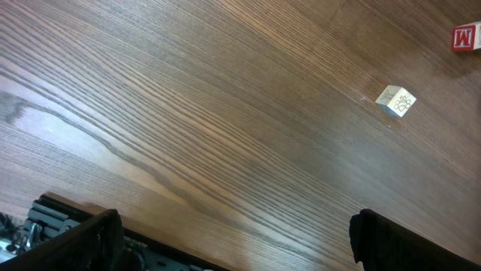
I need the approach-axis distance from the fingertips to the cube @ 396,100.
Answer:
24.1 centimeters
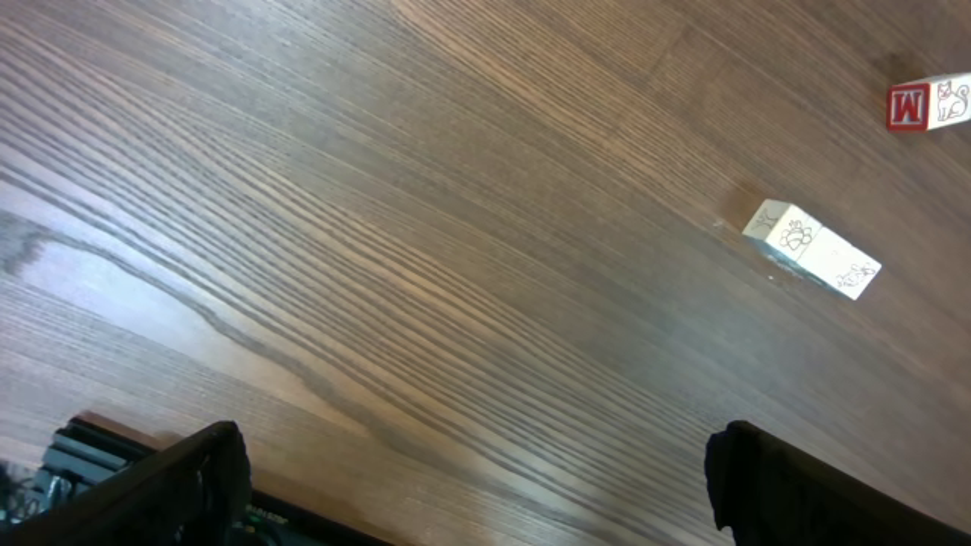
I need the approach-axis distance from the fingertips to the cat-picture cube @ 926,100.
Answer:
26.6 centimeters
